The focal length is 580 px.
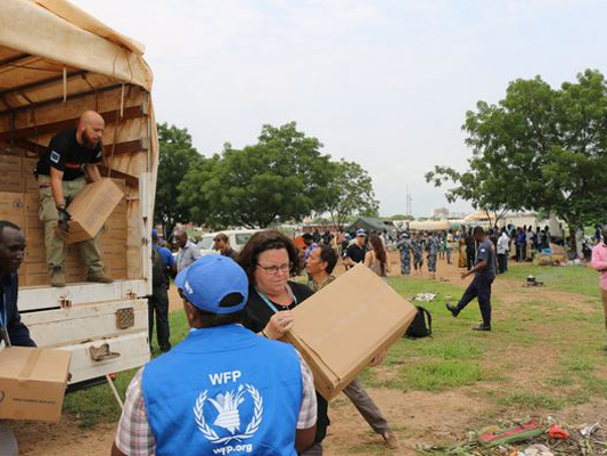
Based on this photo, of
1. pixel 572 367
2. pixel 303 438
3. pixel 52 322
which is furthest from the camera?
pixel 572 367

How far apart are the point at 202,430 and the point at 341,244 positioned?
26233 millimetres

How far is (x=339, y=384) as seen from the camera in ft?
8.05

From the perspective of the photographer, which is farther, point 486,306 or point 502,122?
point 502,122

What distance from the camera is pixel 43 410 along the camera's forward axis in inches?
104

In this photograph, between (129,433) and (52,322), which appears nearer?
(129,433)

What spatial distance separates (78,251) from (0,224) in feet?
6.59

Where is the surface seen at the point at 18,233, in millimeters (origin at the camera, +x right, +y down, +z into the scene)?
(-1306, 24, 2674)

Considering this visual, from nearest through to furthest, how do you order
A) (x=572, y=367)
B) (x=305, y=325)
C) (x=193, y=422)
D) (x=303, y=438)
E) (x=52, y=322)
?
1. (x=193, y=422)
2. (x=303, y=438)
3. (x=305, y=325)
4. (x=52, y=322)
5. (x=572, y=367)

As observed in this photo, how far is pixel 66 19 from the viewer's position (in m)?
3.82

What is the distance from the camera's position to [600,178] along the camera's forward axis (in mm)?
24595

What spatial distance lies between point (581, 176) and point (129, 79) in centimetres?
2429

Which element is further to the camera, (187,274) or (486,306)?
(486,306)

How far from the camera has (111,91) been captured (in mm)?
4820

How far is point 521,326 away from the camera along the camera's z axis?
32.2 feet

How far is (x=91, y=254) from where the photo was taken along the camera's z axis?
14.8 feet

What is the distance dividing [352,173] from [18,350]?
44.1 metres

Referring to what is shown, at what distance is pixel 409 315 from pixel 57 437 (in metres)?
3.57

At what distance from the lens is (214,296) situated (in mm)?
1676

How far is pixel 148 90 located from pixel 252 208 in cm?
2722

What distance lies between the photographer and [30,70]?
4.72 m

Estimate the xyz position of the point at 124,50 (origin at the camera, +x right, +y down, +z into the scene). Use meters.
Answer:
(-1.29, -1.28, 4.21)

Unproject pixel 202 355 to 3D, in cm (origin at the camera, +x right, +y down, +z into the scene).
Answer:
(-27, 34, 157)
